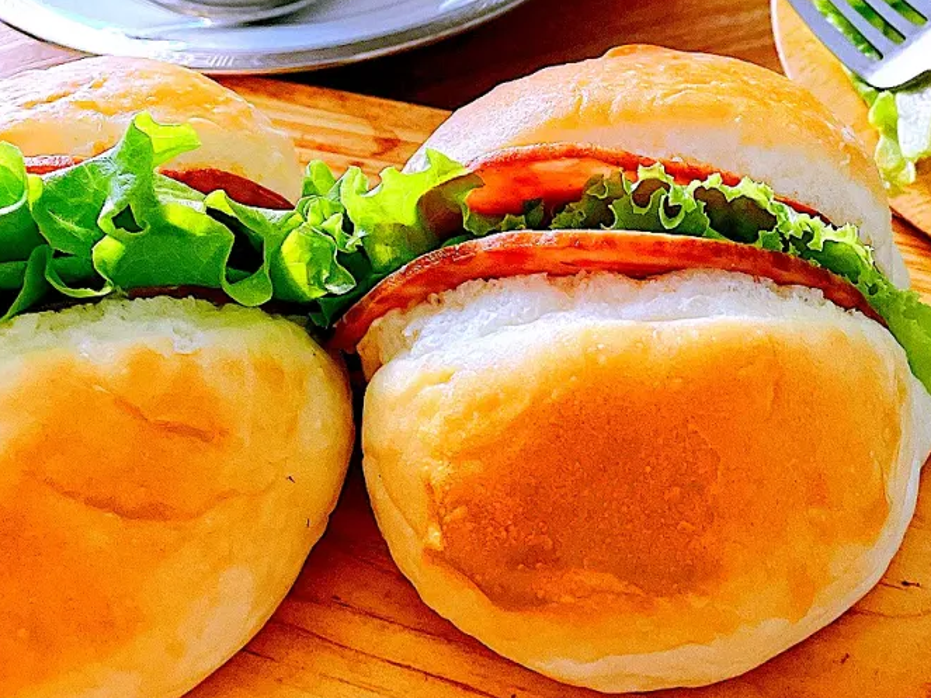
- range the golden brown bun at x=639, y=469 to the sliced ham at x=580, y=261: 32 millimetres
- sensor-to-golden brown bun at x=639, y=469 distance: 289 millimetres
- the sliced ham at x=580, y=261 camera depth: 301 millimetres
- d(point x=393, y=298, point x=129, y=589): 55 millimetres
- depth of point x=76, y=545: 283 millimetres
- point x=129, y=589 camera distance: 285 millimetres
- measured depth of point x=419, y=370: 299 millimetres
